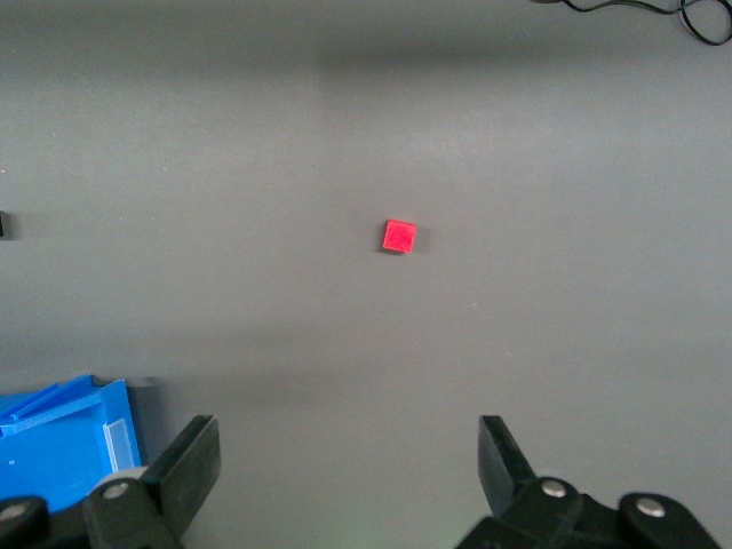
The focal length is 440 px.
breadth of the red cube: 3.7 centimeters
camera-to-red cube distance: 58.1 centimeters
